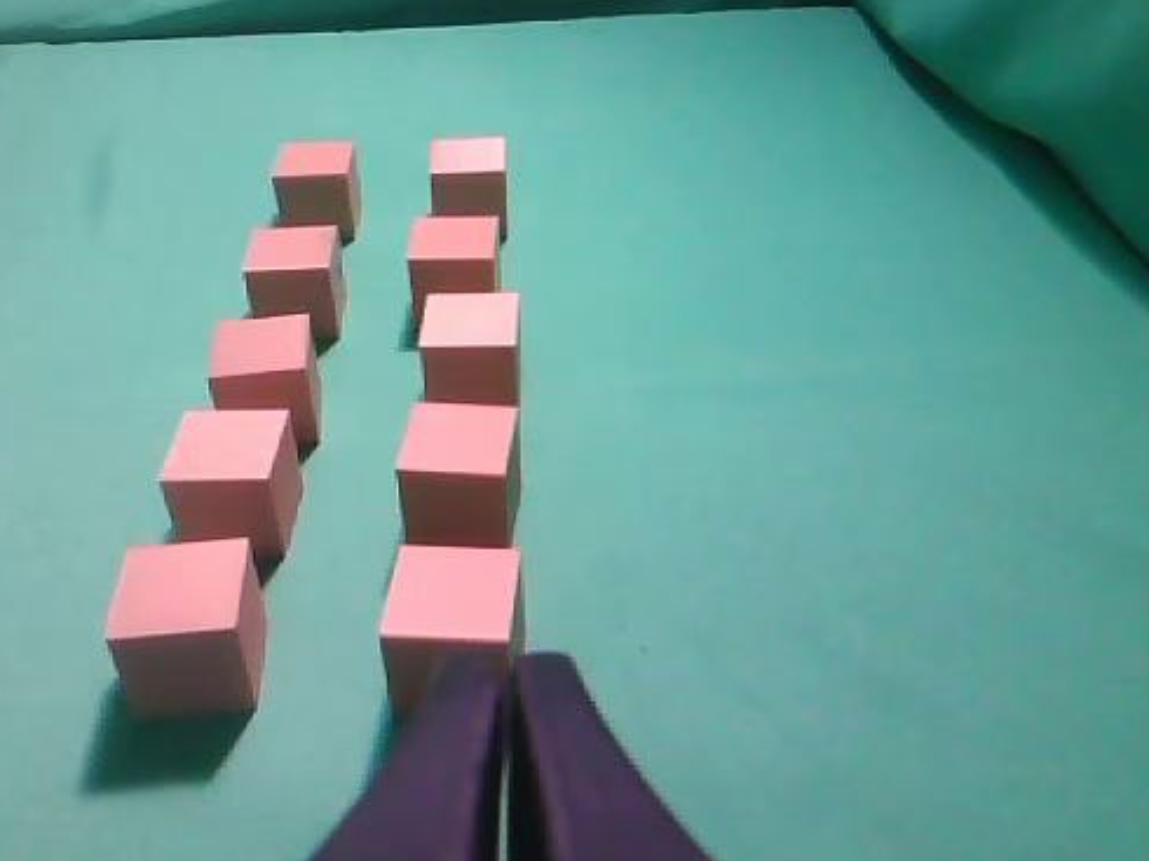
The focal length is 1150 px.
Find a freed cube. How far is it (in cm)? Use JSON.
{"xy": [467, 336], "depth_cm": 34.9}
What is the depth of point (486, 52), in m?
0.609
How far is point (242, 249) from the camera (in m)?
0.447
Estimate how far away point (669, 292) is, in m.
0.419
